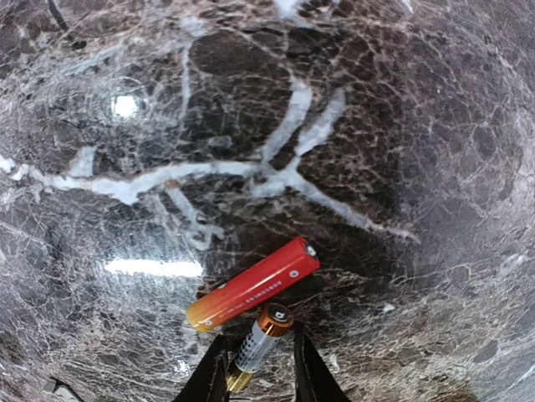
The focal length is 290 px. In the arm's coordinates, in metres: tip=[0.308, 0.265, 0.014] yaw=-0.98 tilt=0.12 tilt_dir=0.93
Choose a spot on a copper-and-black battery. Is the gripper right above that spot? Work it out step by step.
Copper-and-black battery: pixel (273, 322)
Going straight down, the gripper lands at: (260, 347)
Offset right in the image ≈ 0.004 m
Offset up in the image ≈ 0.019 m
Image right, in the arm's axes = (cos(yaw), sin(yaw)) = (cos(-0.98), sin(-0.98)) = (0.557, -0.830)
Image up, in the arm's axes = (-sin(yaw), cos(yaw)) = (0.830, 0.557)
Move = offset right × image right + offset up × image up = 0.004 × (0.557, -0.830) + 0.019 × (0.830, 0.557) = (0.018, 0.007) m
New position = tip + move = (0.308, 0.265) + (0.018, 0.007) = (0.326, 0.272) m
Distance to move = √(0.018² + 0.007²) = 0.019 m
Lined up (within 0.02 m)? 0.019 < 0.02, so yes
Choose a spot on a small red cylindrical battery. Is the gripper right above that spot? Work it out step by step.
Small red cylindrical battery: pixel (294, 261)
Going straight down, the gripper lands at: (260, 347)
Offset right in the image ≈ 0.009 m
Offset up in the image ≈ 0.042 m
Image right, in the arm's axes = (cos(yaw), sin(yaw)) = (cos(-0.98), sin(-0.98)) = (0.557, -0.830)
Image up, in the arm's axes = (-sin(yaw), cos(yaw)) = (0.830, 0.557)
Move = offset right × image right + offset up × image up = 0.009 × (0.557, -0.830) + 0.042 × (0.830, 0.557) = (0.040, 0.016) m
New position = tip + move = (0.308, 0.265) + (0.040, 0.016) = (0.348, 0.281) m
Distance to move = √(0.040² + 0.016²) = 0.043 m
Lined up (within 0.02 m)? 0.043 ≥ 0.02, so no
